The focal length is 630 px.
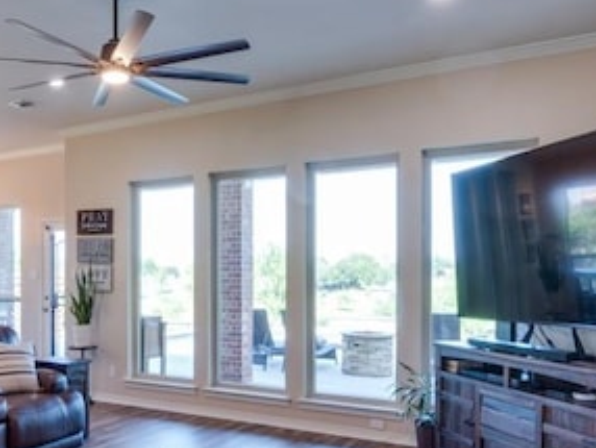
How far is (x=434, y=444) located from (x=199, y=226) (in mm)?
2890

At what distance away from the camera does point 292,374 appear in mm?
5654

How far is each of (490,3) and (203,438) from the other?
367 centimetres

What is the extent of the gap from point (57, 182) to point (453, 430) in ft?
17.9

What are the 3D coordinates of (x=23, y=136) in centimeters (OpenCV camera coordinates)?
(-324, -106, 717)

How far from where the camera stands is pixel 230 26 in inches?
173

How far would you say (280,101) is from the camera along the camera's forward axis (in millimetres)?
5950

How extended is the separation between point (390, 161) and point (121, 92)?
2.41 metres

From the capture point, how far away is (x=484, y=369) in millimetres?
4526

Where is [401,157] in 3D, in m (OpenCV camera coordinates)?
(0.77, -0.50, 5.50)

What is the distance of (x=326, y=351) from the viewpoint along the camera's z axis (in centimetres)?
577

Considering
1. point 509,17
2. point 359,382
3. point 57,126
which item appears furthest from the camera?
point 57,126

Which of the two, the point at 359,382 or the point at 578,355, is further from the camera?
the point at 359,382

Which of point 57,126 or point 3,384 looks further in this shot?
point 57,126

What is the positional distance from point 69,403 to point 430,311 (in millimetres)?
2955

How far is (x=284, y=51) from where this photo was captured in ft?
16.2

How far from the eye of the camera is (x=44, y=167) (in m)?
7.72

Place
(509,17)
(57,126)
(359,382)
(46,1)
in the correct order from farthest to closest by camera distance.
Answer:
(57,126) → (359,382) → (509,17) → (46,1)

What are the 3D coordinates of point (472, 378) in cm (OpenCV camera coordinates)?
(113, 106, 451)

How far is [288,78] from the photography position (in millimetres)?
5588

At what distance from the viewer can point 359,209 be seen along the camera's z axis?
5.73m

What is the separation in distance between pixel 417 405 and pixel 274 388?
1371mm

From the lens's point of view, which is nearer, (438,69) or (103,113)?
(438,69)
